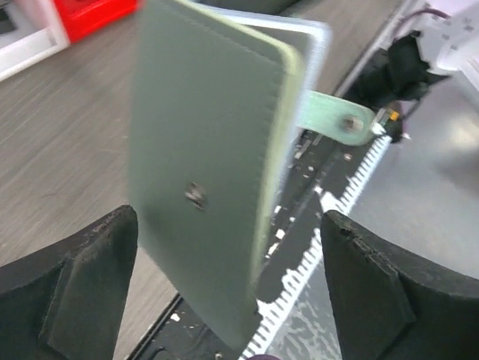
> Please estimate how far the red plastic bin at [87, 12] lies ahead of the gripper tips along its pointing axis. (Unit: cm) A rough figure will do. Say it as you would aloud.
thirty-three centimetres
> Where is the red plastic bin at [87, 12] left-right relative to the gripper fingers, and how far (cm)? A rough figure will do. Say it as you would aloud.
sixteen centimetres left
